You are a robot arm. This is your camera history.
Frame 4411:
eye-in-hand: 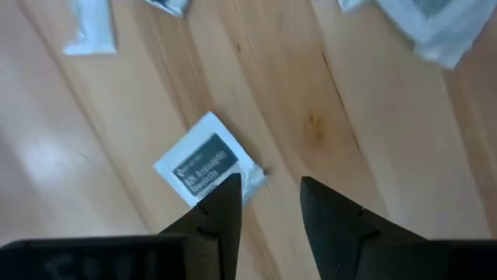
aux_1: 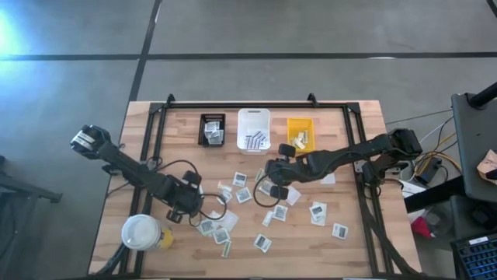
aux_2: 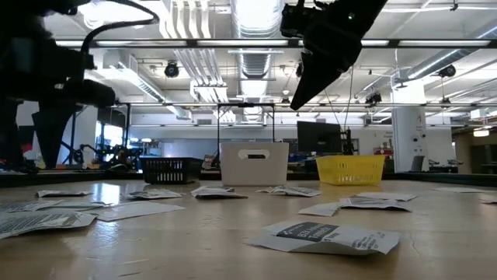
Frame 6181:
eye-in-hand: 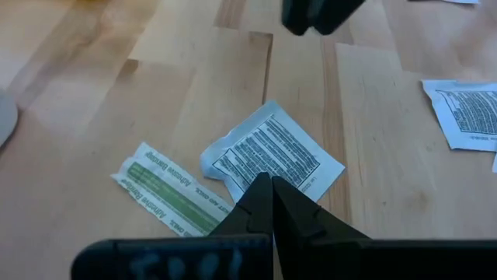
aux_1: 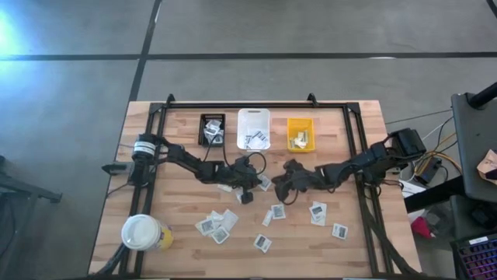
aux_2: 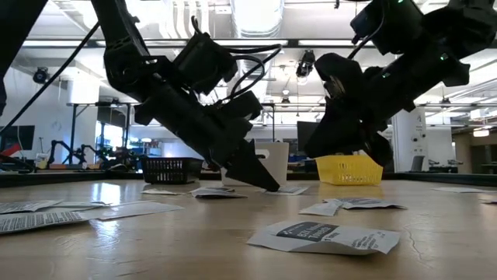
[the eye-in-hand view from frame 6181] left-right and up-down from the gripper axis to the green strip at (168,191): 4.6 centimeters to the left, 0.2 centimeters down
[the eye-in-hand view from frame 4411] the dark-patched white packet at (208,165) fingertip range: 5.0 centimeters
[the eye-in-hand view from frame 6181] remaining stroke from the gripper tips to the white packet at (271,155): 1.5 centimeters
